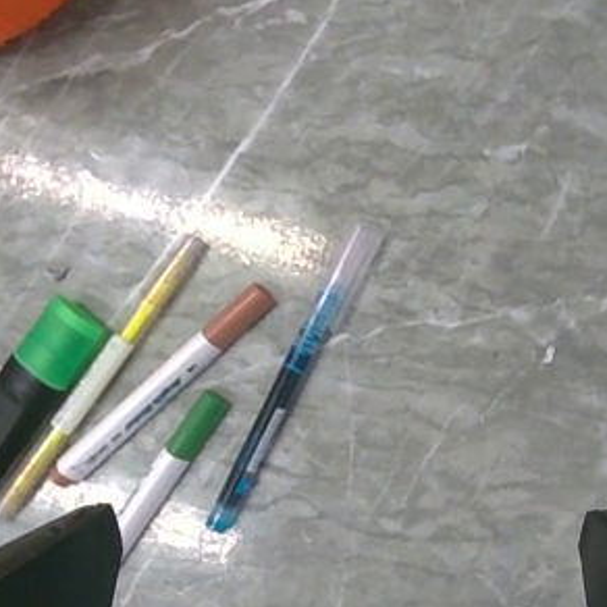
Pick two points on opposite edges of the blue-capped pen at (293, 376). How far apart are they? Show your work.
Real size ~ 14.2 cm
Edges: (214, 528), (372, 226)
Size in pixels = sqrt((372 - 214)**2 + (528 - 226)**2) = 341 px
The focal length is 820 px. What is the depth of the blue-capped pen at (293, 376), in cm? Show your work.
Distance from the camera = focal length * real size / size in pixels = 820 * 14.2 / 341 = 34.1 cm
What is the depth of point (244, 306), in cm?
33.8
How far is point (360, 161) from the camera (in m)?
0.338
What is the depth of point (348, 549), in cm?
34.7
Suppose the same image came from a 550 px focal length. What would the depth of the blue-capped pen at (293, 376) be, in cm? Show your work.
Distance from the camera = focal length * real size / size in pixels = 550 * 14.2 / 341 = 22.9 cm
